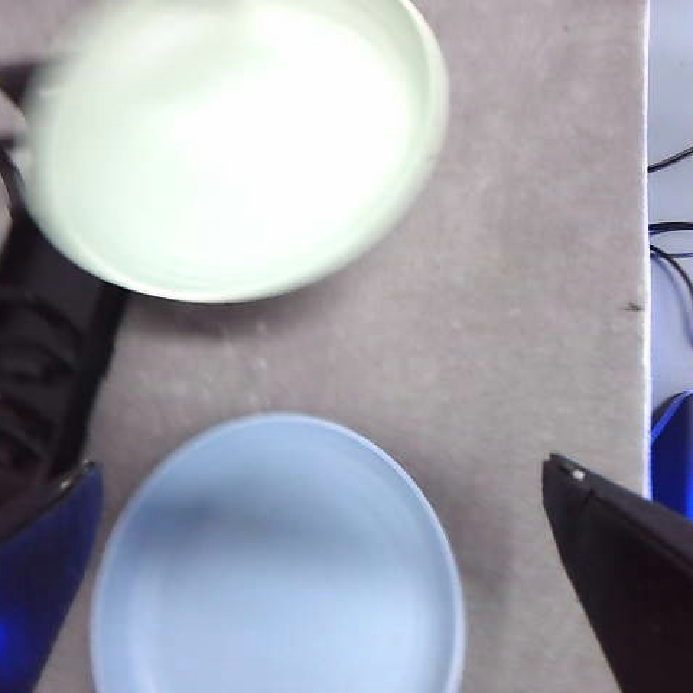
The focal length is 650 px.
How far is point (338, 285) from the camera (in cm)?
41.5
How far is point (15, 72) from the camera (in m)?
0.473
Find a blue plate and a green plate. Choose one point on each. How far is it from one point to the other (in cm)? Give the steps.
Blue plate: pixel (276, 563), depth: about 36.3 cm
Green plate: pixel (228, 137), depth: about 37.6 cm
Difference across the image: about 24.1 cm
Depth difference = 37.6 - 36.3 = 1.3 cm
Total distance = sqrt(difference across the image^2 + depth difference^2) = sqrt(24.1^2 + 1.3^2) = 24.1 cm
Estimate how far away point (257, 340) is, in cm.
42.1
